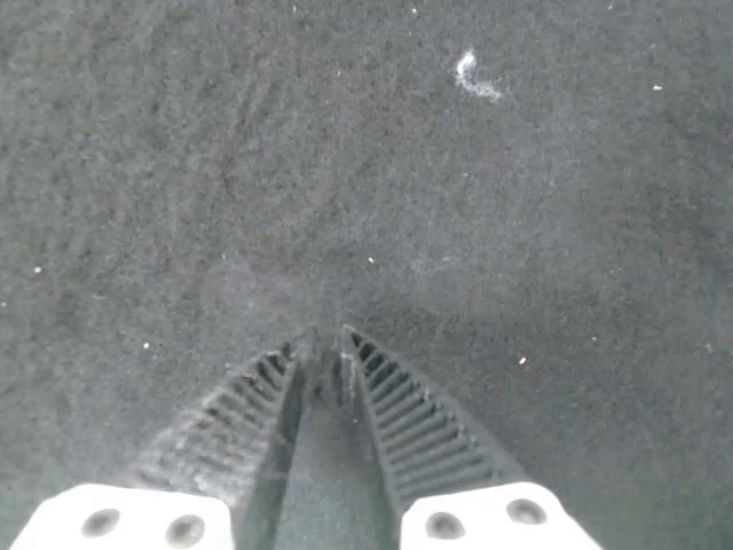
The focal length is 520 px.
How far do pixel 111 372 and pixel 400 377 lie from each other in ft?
0.257

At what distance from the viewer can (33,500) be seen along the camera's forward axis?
0.134 m

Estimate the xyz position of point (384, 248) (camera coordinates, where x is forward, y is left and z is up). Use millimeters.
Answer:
(138, -6, 5)

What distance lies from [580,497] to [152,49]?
0.535ft

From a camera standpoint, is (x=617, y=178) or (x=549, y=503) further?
(x=617, y=178)

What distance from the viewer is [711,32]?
14.0 cm

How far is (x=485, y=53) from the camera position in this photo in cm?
14.1

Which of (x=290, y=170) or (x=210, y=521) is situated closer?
(x=210, y=521)

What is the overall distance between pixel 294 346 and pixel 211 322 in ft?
0.087

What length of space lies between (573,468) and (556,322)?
0.122 ft

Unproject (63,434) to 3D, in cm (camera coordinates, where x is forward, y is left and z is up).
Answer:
(13.5, 7.7, -4.3)

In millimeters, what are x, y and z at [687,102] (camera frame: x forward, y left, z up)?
(139, -87, 44)

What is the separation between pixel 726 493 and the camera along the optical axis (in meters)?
0.132

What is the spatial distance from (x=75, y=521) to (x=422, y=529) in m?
0.046

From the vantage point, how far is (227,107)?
0.141 meters

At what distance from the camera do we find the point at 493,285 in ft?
0.448

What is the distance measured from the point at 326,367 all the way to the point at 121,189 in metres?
0.072

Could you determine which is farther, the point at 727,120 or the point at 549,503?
the point at 727,120

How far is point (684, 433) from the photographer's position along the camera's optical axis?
13.3 centimetres

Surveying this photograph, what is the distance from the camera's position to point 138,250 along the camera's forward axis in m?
0.138

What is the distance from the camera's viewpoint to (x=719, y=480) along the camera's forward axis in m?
0.132
